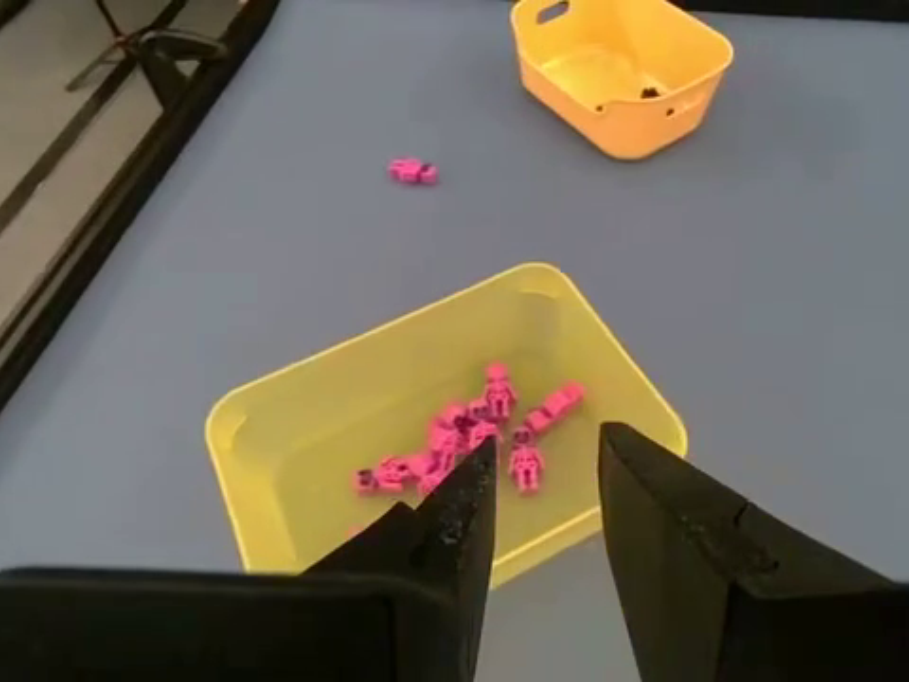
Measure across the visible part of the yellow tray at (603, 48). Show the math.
Physical span ≈ 14.8 cm
Opposite edges: (521, 79), (720, 79)
Span in the image = 720 − 521 = 199 px
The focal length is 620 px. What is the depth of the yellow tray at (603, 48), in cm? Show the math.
Depth = focal length × physical span / span in the image = 620 × 14.8 / 199 = 46.1 cm
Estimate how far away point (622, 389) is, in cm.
29.4
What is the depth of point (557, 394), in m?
0.328
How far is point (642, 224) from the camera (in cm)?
41.2
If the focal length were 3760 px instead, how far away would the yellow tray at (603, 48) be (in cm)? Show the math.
Depth = focal length × physical span / span in the image = 3760 × 14.8 / 199 = 279.6 cm
